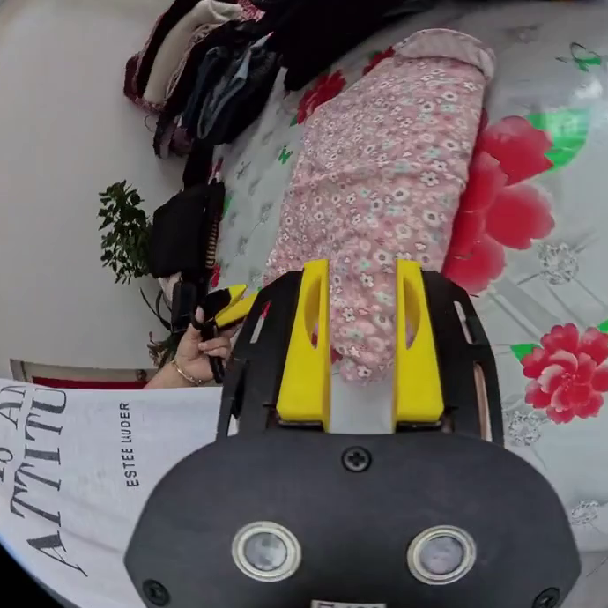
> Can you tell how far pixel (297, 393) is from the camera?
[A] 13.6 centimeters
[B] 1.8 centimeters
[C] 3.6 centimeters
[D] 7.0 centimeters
[D]
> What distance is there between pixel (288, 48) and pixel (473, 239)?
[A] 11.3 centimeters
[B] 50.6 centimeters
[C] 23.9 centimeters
[B]
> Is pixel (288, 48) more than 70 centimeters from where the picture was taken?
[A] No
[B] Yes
[A]
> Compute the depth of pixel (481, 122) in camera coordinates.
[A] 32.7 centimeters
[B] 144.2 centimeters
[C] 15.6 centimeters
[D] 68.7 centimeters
[C]
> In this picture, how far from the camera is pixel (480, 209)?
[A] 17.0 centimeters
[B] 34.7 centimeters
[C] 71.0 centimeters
[A]
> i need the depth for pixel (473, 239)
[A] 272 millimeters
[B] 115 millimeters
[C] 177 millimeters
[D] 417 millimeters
[C]
